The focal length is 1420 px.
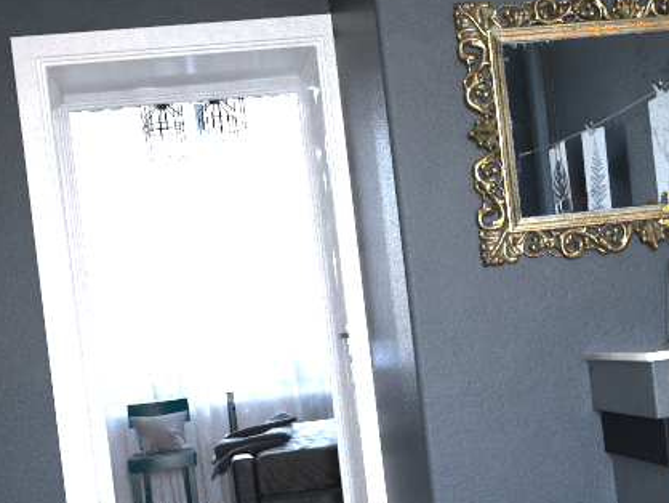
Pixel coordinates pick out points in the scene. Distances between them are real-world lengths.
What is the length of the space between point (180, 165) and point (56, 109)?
366 centimetres

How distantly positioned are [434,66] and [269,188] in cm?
571

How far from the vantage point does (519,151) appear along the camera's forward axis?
418 cm

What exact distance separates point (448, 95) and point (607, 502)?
1.30 metres

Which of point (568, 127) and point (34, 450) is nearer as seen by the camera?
point (568, 127)

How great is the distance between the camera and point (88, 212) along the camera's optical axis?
973 cm

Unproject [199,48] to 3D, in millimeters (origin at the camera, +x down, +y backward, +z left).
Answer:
(-727, -5260, 483)

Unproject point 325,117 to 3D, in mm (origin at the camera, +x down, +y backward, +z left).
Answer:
(-489, -5301, 29)

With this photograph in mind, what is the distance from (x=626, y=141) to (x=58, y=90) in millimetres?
2602

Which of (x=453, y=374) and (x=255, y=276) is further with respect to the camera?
(x=255, y=276)

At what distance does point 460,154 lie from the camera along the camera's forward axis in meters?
4.19

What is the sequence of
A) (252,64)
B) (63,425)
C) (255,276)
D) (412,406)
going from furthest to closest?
(255,276) → (252,64) → (63,425) → (412,406)

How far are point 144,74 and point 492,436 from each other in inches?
96.0

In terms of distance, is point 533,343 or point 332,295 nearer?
point 533,343

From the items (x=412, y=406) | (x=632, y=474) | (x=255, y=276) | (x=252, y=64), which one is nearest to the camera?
(x=632, y=474)

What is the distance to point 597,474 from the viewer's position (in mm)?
4163

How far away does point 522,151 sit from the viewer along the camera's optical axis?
4183mm

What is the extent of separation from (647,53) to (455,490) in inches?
56.1

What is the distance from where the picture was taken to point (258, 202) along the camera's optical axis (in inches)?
387

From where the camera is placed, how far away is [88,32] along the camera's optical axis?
521 cm

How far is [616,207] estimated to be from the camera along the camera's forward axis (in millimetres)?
4203

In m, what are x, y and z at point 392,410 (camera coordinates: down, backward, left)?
(0.54, -4.75, -0.20)

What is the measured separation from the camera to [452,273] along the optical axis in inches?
164
